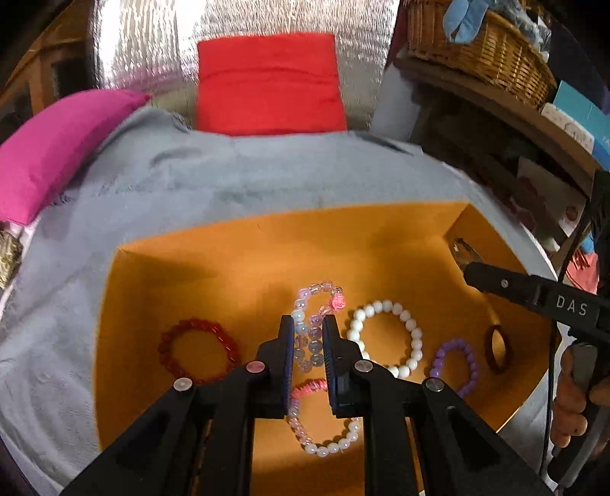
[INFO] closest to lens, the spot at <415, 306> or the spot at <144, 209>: spot at <415, 306>
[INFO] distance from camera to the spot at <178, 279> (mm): 187
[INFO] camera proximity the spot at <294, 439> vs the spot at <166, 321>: spot at <294, 439>
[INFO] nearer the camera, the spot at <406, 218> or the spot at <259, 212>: spot at <406, 218>
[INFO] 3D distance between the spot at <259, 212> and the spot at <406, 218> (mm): 164
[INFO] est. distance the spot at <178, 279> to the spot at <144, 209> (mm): 148
